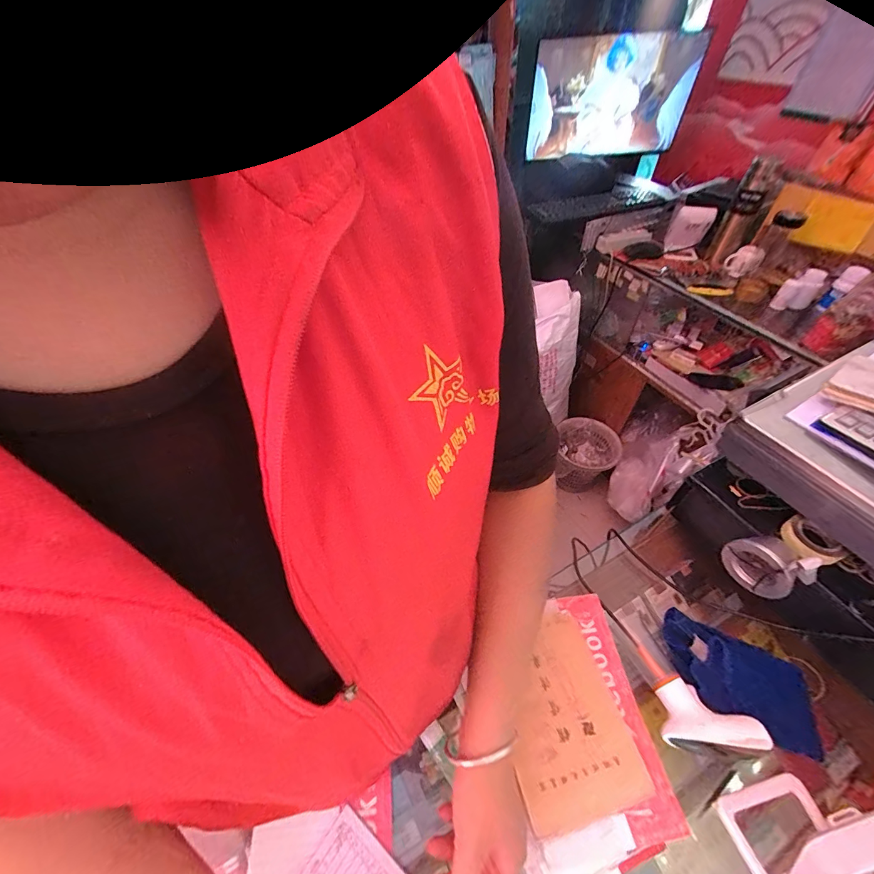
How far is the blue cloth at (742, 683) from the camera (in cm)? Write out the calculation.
Edge pixels: (668, 609), (822, 759)
Real span ≈ 25.4 cm
Span in the image = √((822 − 668)² + (759 − 609)²) = 215 px
Focal length ≈ 370 px
Depth = focal length × real span ÷ span in the image = 370 × 25.4 ÷ 215 = 43.7 cm
